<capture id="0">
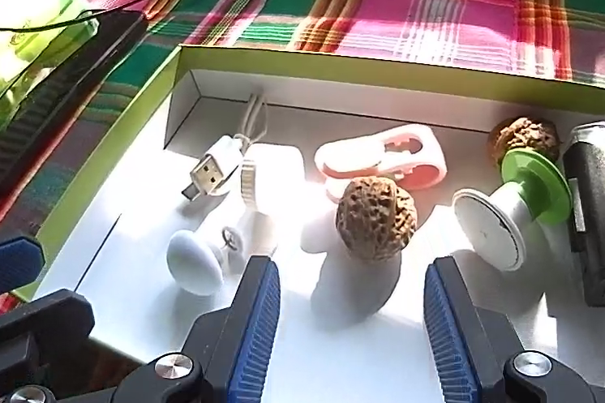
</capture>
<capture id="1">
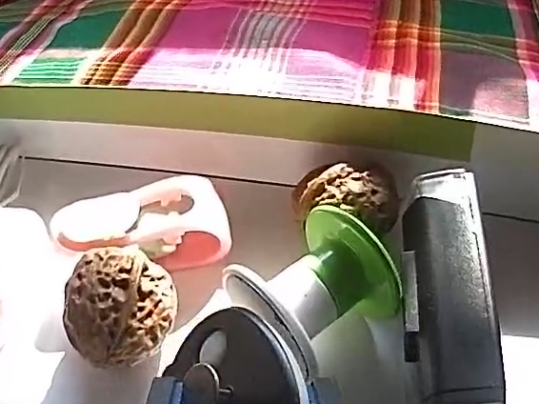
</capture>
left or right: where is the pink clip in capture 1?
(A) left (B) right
A
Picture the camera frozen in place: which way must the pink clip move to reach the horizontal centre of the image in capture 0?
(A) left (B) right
A
